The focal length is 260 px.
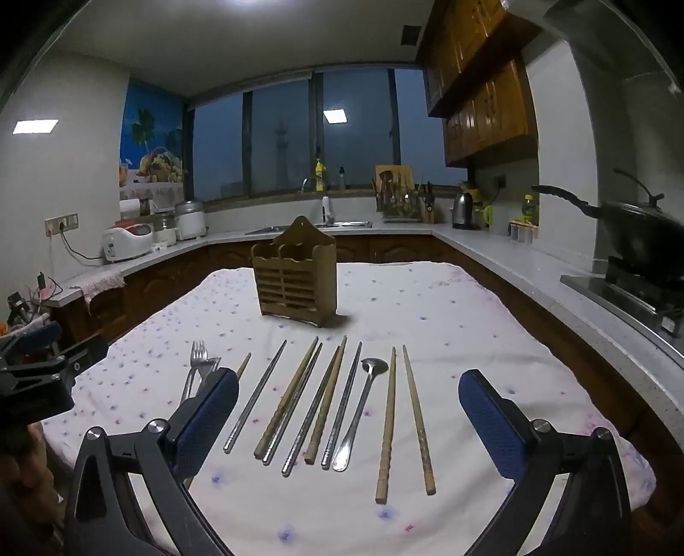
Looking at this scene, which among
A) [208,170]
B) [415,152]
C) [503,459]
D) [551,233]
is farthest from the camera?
[208,170]

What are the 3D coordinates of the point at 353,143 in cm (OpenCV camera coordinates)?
(5.1, -125.5, 196.3)

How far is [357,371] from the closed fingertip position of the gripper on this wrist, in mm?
207

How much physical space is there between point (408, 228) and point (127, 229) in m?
1.630

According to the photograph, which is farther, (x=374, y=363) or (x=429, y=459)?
(x=374, y=363)

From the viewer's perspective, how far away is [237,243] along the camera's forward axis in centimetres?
154.7

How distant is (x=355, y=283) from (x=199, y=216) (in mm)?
1693

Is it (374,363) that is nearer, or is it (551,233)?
(374,363)

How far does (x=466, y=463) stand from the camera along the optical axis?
176 millimetres

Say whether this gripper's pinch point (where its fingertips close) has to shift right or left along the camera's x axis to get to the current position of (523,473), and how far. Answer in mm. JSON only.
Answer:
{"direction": "right", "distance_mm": 47}

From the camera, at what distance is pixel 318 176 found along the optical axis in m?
1.887

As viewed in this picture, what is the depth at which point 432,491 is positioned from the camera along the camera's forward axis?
0.513ft

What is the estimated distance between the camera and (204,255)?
1.554 meters

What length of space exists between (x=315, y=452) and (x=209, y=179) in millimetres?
2627

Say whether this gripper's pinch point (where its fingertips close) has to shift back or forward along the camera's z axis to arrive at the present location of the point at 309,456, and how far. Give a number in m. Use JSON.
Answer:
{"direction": "forward", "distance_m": 0.071}

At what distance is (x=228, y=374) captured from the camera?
0.092 m

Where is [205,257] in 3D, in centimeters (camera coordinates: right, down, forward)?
(-93.9, -23.7, 156.2)

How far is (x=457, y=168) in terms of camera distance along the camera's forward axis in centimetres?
192.3

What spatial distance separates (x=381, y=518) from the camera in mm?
140

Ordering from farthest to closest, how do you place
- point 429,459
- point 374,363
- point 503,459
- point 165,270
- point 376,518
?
1. point 165,270
2. point 374,363
3. point 429,459
4. point 376,518
5. point 503,459

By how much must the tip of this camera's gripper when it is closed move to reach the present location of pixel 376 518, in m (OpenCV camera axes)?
(0.020, 0.129, 0.011)

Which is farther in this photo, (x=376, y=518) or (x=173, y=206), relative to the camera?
(x=173, y=206)

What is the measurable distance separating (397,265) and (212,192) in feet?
7.144

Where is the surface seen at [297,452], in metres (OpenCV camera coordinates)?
(-0.046, 0.146, 0.207)

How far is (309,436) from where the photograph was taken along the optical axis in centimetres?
22.6

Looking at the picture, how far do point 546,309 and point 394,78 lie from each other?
231.5cm

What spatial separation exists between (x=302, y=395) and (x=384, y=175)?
1.735 meters
